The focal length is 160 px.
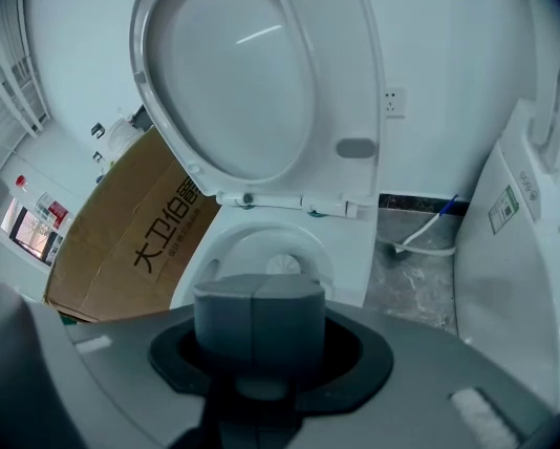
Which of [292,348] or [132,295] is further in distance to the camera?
[132,295]

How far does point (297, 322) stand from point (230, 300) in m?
0.03

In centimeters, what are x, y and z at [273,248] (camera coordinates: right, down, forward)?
(-1.7, 6.0, 39.5)

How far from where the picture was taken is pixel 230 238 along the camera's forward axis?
36.7 centimetres

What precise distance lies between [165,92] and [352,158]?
29.5 centimetres

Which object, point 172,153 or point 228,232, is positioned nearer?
point 228,232

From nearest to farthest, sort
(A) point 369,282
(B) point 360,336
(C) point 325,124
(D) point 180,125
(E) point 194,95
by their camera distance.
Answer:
(B) point 360,336
(C) point 325,124
(E) point 194,95
(D) point 180,125
(A) point 369,282

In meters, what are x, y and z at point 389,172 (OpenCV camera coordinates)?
(0.384, -0.179, 0.479)

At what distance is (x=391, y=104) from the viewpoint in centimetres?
30.0

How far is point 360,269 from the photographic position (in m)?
0.20

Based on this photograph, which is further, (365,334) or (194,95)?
(194,95)

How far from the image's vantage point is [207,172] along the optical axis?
0.29 m

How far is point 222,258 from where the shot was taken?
37.5 centimetres

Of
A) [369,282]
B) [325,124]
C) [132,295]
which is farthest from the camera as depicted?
[369,282]

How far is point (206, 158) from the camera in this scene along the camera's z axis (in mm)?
257

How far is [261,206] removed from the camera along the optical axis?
1.093 ft

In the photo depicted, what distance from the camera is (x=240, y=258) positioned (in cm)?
40.2

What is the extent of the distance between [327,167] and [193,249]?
0.53 metres

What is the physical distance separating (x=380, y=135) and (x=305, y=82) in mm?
85

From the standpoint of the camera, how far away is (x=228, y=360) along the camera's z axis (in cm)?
6.6

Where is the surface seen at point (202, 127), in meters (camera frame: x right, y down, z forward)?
(-0.124, -0.158, 0.215)

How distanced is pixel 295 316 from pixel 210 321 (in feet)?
0.14

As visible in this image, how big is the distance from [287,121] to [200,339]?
210mm
